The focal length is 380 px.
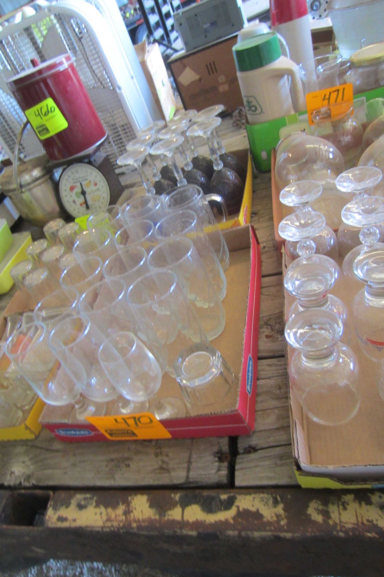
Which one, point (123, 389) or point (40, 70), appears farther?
point (40, 70)

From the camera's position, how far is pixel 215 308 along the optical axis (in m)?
0.76

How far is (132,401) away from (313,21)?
6.16ft

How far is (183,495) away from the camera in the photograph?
55cm

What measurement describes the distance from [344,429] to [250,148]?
35.6 inches

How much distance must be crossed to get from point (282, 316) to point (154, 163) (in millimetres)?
739

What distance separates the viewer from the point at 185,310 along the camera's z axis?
0.67 metres

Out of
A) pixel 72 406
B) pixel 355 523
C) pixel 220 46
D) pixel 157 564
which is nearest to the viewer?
pixel 355 523

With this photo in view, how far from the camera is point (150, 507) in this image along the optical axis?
0.55 metres

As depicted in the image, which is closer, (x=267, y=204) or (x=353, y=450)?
(x=353, y=450)

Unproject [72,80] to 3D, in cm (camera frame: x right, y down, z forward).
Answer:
(-36, -62, 116)

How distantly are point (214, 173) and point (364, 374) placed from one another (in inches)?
26.2

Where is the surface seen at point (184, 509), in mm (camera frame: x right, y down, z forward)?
(-10, 307, 534)

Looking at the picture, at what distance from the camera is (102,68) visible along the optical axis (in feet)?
4.15

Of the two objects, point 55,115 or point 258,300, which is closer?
point 258,300

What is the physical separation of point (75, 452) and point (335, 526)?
0.43 m

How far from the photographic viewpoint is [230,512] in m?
0.51

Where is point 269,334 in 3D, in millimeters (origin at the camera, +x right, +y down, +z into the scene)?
(143, 85, 712)

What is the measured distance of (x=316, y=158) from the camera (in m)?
0.87

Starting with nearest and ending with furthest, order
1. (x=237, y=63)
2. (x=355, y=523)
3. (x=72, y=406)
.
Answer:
(x=355, y=523) < (x=72, y=406) < (x=237, y=63)

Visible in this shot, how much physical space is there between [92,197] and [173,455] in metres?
0.87

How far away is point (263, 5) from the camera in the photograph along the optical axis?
3.02 meters

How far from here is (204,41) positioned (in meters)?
1.49
